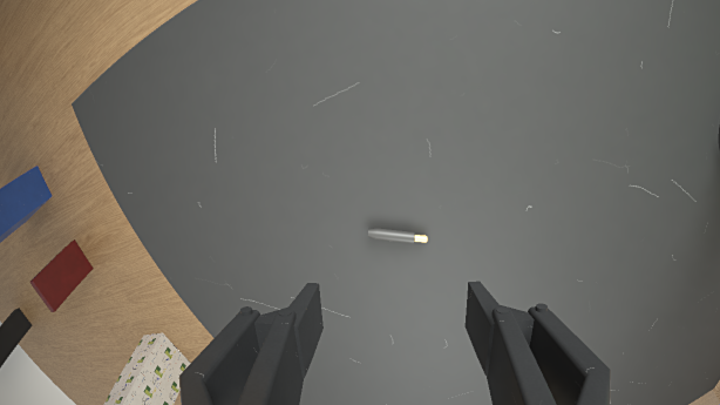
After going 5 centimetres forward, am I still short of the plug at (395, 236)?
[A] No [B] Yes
[B] Yes
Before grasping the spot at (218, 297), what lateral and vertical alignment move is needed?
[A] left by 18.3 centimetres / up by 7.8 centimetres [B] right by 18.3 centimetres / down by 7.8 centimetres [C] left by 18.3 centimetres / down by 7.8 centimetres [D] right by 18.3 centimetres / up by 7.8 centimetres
[C] left by 18.3 centimetres / down by 7.8 centimetres
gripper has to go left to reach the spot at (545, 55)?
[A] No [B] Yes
[A] No
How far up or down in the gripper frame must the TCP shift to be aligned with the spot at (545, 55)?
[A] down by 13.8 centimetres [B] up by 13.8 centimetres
[B] up by 13.8 centimetres
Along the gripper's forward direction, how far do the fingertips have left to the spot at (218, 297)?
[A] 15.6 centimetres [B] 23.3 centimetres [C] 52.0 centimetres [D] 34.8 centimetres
[A] 15.6 centimetres
